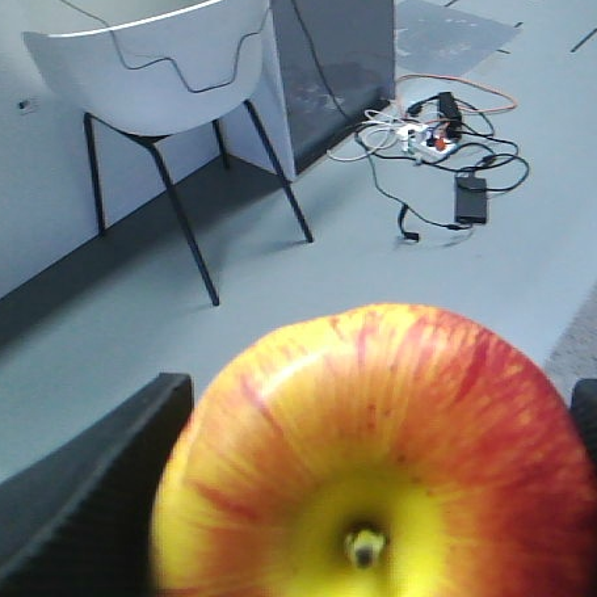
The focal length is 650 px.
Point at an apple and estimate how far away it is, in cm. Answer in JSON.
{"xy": [379, 452], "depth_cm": 9.1}
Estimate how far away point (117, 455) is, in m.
0.087
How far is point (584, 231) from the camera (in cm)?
195.4
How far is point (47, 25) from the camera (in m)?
1.575
